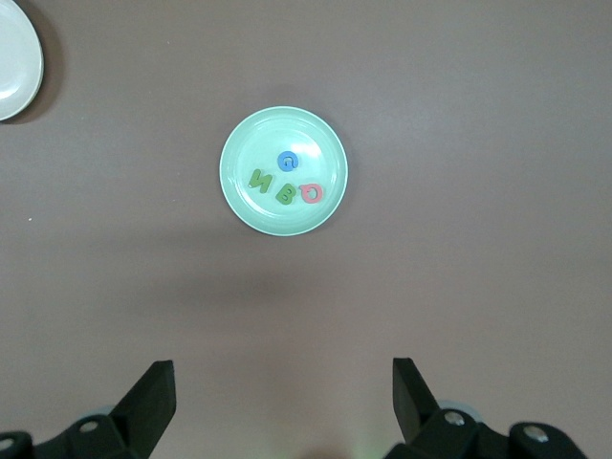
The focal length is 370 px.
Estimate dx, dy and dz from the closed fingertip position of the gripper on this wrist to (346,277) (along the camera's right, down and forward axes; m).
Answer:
(0.075, 0.019, 0.457)

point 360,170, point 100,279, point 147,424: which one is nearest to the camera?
point 147,424

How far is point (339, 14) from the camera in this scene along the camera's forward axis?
0.554 meters

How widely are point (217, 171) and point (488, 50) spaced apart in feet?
1.503

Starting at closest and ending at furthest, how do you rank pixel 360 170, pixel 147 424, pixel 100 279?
pixel 147 424, pixel 360 170, pixel 100 279

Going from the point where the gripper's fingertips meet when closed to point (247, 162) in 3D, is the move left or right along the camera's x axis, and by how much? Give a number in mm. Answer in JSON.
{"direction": "left", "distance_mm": 86}

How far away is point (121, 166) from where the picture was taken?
60.1 cm

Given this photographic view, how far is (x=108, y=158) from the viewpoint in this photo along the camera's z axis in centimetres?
59.9

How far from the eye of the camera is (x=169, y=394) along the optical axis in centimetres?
14.5

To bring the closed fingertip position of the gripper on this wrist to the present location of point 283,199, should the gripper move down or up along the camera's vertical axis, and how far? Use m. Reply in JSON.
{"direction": "up", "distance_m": 0.111}

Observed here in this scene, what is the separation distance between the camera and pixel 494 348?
63.4 centimetres

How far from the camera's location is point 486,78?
0.563 m

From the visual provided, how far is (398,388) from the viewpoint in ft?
0.470

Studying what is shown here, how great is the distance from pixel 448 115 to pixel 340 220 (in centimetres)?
23.4

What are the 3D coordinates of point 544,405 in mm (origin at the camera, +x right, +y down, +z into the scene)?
(419, 310, 649)

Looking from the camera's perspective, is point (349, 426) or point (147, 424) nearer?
point (147, 424)

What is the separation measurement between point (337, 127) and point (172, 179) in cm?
27.9

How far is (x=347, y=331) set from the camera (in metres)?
0.636

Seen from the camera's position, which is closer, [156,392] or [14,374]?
[156,392]

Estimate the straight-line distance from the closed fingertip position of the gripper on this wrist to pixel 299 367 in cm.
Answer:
51.8

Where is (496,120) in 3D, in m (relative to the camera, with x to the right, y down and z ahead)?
(0.294, -0.172, 0.573)

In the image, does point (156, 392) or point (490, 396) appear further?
point (490, 396)

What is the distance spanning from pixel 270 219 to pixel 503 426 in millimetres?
557

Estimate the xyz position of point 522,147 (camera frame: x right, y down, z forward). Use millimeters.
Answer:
(338, -131, 579)

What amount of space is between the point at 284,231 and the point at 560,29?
51.6 centimetres

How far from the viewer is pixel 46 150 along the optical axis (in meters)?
0.600

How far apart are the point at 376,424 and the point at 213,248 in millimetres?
428
